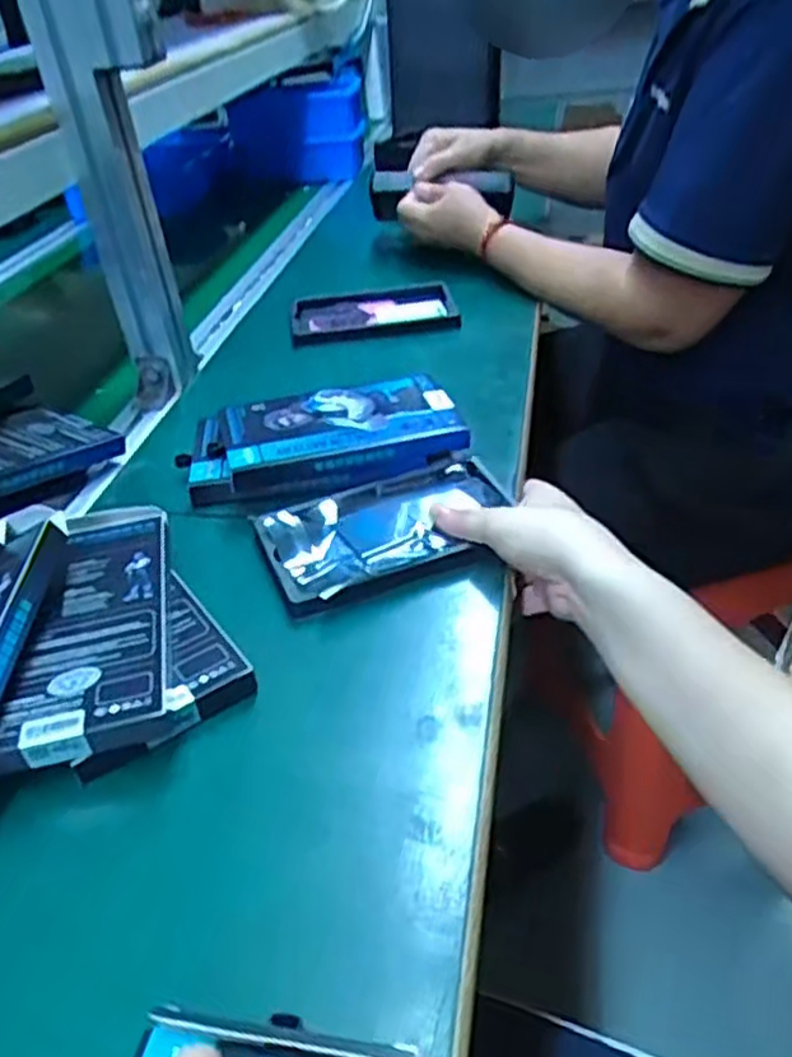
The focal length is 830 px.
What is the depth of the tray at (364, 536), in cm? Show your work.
Opposite edges: (269, 571), (497, 482)
Real span ~ 15.5 cm
Span in pixels = sqrt((497 - 269)**2 + (571 - 482)**2) = 245 px
Distance from the camera = focal length * real span / span in pixels = 830 * 15.5 / 245 = 52.5 cm
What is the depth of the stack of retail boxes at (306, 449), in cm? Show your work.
Opposite edges: (176, 465), (458, 411)
Real span ~ 21.1 cm
Span in pixels = sqrt((458 - 176)**2 + (465 - 411)**2) = 287 px
Distance from the camera = focal length * real span / span in pixels = 830 * 21.1 / 287 = 61.0 cm
